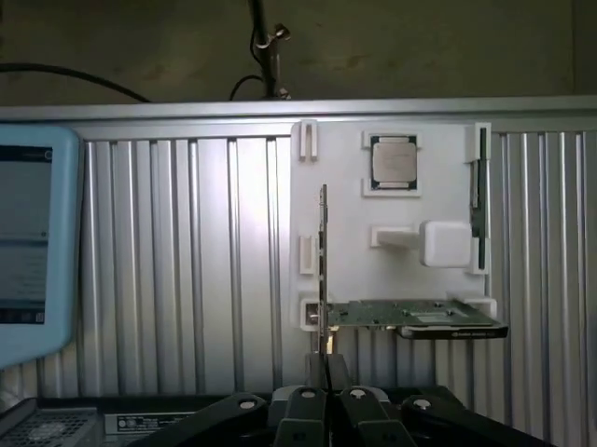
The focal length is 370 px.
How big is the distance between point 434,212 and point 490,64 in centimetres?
117.2

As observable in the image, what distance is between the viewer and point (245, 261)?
37.2 cm

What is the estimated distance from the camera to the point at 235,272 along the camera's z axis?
37.2cm

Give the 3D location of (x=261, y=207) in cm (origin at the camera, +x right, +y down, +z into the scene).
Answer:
(-3.6, -2.1, 37.2)

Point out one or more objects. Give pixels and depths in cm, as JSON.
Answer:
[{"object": "holder", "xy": [392, 270], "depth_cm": 36.4}, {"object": "tabletop", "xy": [186, 261], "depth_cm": 37.0}, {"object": "processor chip", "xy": [395, 161], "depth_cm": 35.1}]

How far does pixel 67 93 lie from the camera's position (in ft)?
3.99

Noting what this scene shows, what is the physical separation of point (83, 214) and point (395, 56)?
1.19 meters

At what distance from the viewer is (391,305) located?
0.34 metres

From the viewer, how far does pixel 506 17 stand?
1.26m

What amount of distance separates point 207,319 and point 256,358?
0.06 m

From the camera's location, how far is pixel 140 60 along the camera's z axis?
1227mm

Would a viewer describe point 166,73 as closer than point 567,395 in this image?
No

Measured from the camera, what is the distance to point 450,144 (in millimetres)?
366

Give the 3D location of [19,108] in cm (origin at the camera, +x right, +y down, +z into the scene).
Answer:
(-28.0, -12.0, 36.4)

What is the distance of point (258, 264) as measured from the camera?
14.67 inches

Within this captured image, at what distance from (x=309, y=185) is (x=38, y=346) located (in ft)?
0.96

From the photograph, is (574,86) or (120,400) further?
(574,86)
